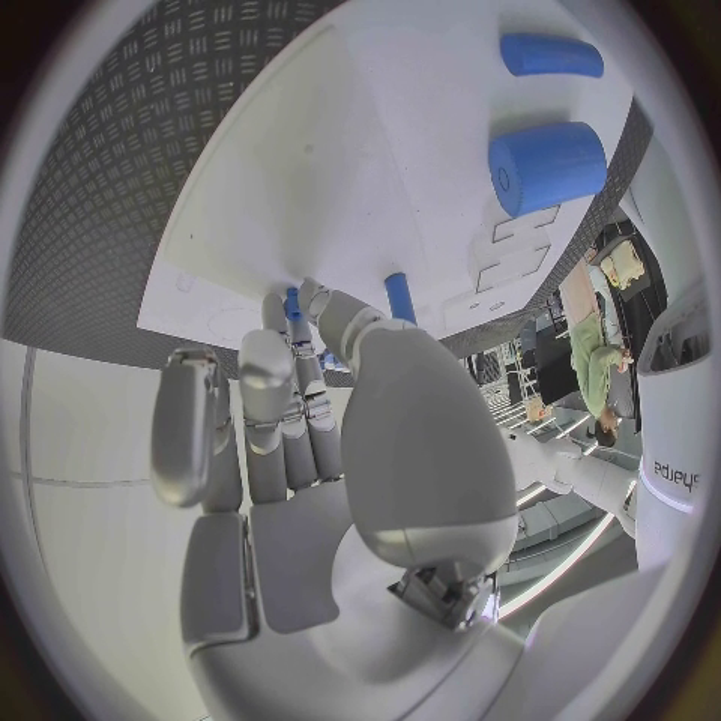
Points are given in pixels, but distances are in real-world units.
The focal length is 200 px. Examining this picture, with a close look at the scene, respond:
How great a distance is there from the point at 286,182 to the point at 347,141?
30 mm

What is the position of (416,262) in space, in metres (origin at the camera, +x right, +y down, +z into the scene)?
(0.048, -0.059, 0.143)

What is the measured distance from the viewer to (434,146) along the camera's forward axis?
67mm

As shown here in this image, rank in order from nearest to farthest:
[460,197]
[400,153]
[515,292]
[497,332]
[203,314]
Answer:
[400,153] < [460,197] < [203,314] < [515,292] < [497,332]

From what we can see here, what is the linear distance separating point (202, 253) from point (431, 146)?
0.421 feet

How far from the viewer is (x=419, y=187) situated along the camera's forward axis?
8.6 centimetres

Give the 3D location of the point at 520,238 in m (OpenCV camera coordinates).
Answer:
(0.123, -0.072, 0.108)

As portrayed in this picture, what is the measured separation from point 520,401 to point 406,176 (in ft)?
11.745

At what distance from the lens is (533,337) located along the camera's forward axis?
137.5 centimetres

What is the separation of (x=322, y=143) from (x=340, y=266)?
74 mm

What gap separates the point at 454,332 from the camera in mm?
320

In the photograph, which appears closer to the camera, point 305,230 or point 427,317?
point 305,230

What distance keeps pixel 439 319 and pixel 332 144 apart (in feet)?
0.738

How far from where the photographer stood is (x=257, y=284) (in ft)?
0.430

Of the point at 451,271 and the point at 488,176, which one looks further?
the point at 451,271

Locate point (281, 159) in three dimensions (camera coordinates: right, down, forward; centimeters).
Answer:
(-3.0, -6.6, 6.5)

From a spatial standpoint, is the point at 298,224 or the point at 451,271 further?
the point at 451,271

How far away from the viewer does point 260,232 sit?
93mm

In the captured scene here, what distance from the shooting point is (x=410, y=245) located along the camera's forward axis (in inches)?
4.95

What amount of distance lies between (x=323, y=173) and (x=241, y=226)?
0.047m

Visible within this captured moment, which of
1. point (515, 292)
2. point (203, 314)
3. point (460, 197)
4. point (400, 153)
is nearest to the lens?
point (400, 153)

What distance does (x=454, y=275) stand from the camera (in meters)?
0.165

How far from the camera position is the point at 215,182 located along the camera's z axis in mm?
62
